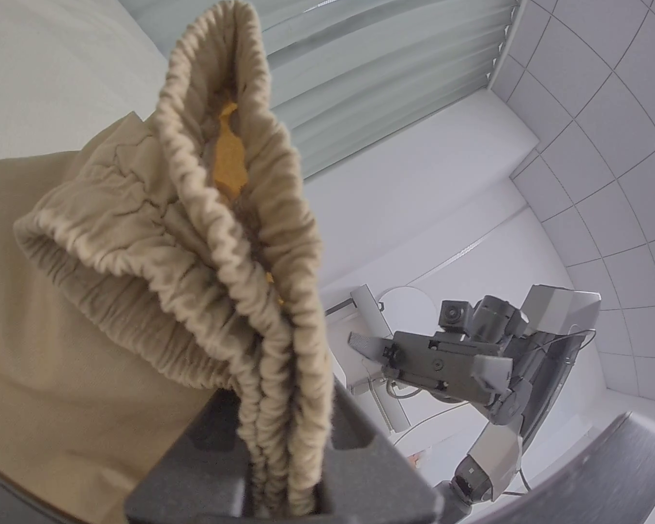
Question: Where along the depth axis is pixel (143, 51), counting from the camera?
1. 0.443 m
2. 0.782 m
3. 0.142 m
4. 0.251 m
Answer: 1. 0.443 m

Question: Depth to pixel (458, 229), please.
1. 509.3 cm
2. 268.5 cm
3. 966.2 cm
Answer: 2. 268.5 cm

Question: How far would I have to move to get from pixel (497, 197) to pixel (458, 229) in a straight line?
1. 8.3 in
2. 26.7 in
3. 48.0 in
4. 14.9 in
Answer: 2. 26.7 in

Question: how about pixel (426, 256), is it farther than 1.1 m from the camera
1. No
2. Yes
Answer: 2. Yes

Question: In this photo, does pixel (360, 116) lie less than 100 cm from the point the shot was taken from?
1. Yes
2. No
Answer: 2. No

